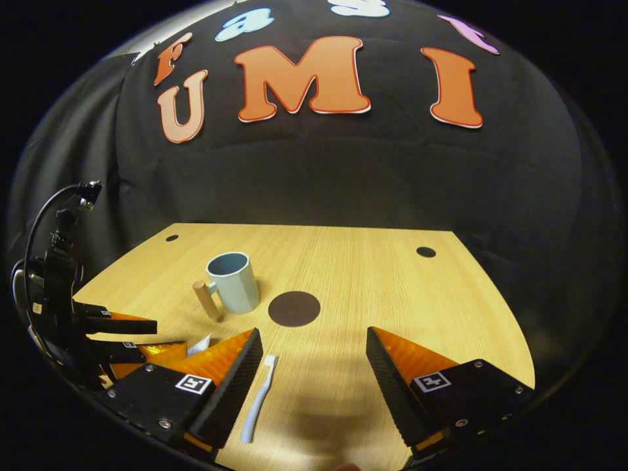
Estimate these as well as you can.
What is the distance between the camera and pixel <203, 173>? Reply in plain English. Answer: Pixel <203, 173> sits 65.6cm from the camera.
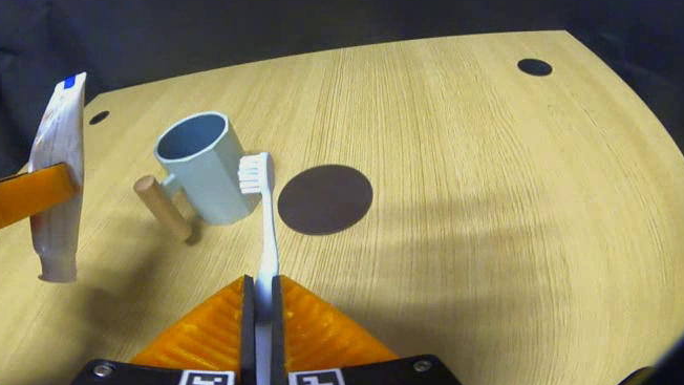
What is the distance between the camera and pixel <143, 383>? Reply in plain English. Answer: Pixel <143, 383> sits 6.2cm from the camera.
